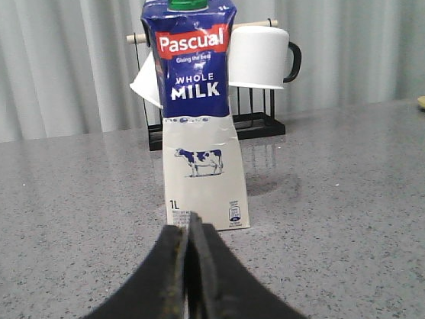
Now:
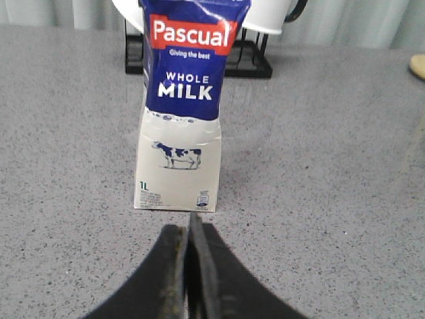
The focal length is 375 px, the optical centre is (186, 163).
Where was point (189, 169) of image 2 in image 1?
[213, 174]
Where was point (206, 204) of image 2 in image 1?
[239, 218]
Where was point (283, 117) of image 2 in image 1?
[303, 155]
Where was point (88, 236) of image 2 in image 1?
[126, 261]
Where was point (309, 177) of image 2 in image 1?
[341, 191]
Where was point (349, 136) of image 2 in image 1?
[373, 158]
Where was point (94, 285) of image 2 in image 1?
hidden
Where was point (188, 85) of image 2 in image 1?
[197, 84]
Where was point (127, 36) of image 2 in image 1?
[149, 126]
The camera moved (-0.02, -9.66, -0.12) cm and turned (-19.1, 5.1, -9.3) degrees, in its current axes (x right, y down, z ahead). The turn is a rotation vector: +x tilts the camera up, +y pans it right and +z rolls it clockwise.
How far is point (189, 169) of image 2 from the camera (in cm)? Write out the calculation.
Match in image 1: (213, 174)
Lens distortion: small
Corrected for the turn = (213, 174) rotated by (19.1, -5.1, 9.3) degrees = (188, 48)
Parallax in y = 48 - 169 = -121 px
Pixels from centre = 48 - 163 = -115 px
Depth = (focal length · move down - pixels from centre · move ahead) / parallax = (375 · (-9.66) - (-115) · (-0.12)) / (-121) = (-3622.5 - 13.8) / (-121) = -3636.3 / (-121) = 30.1 cm
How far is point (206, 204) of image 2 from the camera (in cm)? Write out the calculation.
Match in image 1: (239, 218)
Lens distortion: small
Corrected for the turn = (239, 218) rotated by (19.1, -5.1, 9.3) degrees = (206, 97)
Parallax in y = 97 - 204 = -107 px
Pixels from centre = 97 - 163 = -66 px
Depth = (focal length · move down - pixels from centre · move ahead) / parallax = (375 · (-9.66) - (-66) · (-0.12)) / (-107) = (-3622.5 - 7.92) / (-107) = -3630.42 / (-107) = 33.9 cm
